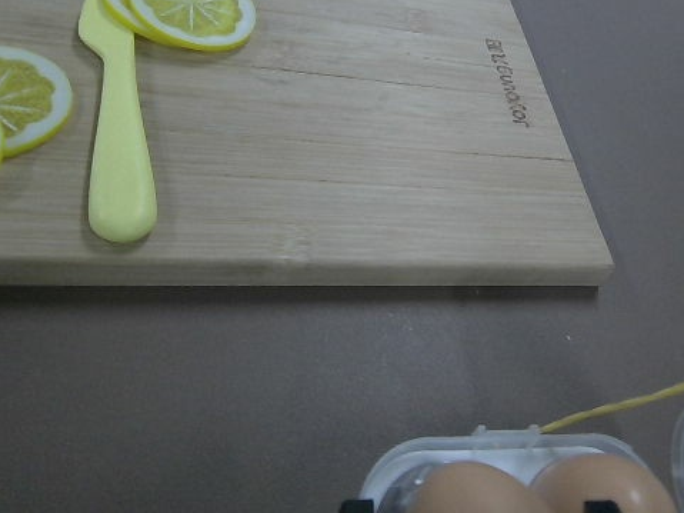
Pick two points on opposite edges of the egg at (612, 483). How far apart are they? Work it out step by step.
Real size ≈ 3.8 cm
Edges: (531, 483), (661, 483)
Size in the image = 661 - 531 = 130 px
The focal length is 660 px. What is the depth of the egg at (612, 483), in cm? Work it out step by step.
Depth = focal length × real size / size in the image = 660 × 3.8 / 130 = 19.3 cm
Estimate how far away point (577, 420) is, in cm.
26.2
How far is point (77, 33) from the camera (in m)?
0.294
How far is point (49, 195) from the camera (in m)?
0.239
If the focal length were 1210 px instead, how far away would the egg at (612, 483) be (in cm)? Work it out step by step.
Depth = focal length × real size / size in the image = 1210 × 3.8 / 130 = 35.4 cm
